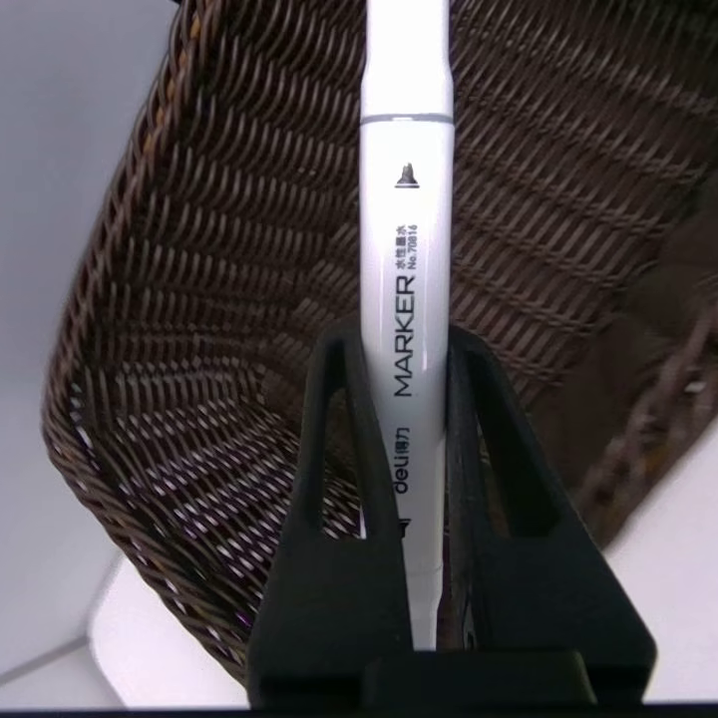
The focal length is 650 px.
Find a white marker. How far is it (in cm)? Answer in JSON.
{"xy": [408, 86], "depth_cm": 13.2}
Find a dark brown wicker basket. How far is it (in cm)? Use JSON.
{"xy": [700, 138], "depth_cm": 21.2}
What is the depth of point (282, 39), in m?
0.221
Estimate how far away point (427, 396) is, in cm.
14.7
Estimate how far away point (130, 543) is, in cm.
24.0
